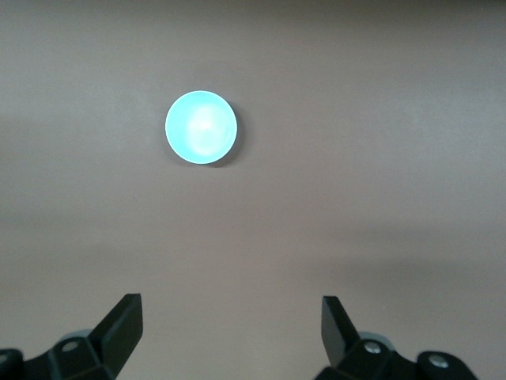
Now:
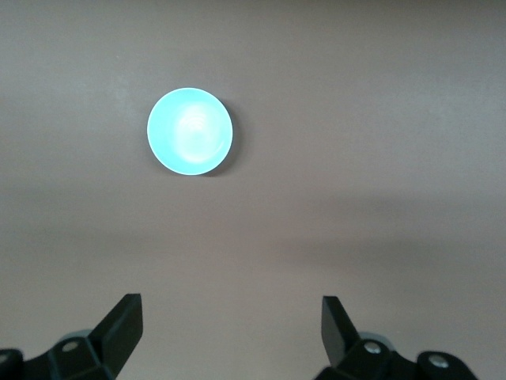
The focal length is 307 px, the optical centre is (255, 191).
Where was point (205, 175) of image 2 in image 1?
[210, 165]
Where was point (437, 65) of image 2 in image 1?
[409, 74]
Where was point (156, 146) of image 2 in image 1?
[171, 138]
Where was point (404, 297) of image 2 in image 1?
[387, 276]
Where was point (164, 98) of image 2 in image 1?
[179, 99]
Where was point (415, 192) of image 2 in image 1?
[394, 182]
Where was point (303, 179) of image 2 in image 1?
[297, 170]
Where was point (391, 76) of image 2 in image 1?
[371, 83]
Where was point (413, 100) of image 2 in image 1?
[389, 103]
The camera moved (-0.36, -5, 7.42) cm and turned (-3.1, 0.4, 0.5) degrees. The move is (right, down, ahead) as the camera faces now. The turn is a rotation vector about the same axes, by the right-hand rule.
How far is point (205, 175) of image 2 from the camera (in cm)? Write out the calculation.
Match in image 1: (210, 165)
Lens distortion: small
Without the rotation = (210, 165) rotated by (3.1, -0.4, -0.5) degrees = (207, 149)
Shift in y = 149 - 175 = -26 px
Pixels from centre = 149 - 191 = -42 px
Depth = (focal length * move down - pixels from centre * move ahead) / shift = (307 * (-5) - (-42) * 7.42) / (-26) = (-1535 - (-311.64)) / (-26) = -1223.36 / (-26) = 47.1 cm
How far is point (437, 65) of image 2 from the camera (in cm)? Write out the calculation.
Match in image 1: (409, 74)
Lens distortion: small
Without the rotation = (409, 74) rotated by (3.1, -0.4, -0.5) degrees = (409, 54)
Shift in x = 409 - 437 = -28 px
Pixels from centre = 409 - 255 = 154 px
Depth = (focal length * move right - pixels from centre * move ahead) / shift = (307 * (-0.36) - 154 * 7.42) / (-28) = (-110.52 - 1142.68) / (-28) = -1253.2 / (-28) = 44.8 cm
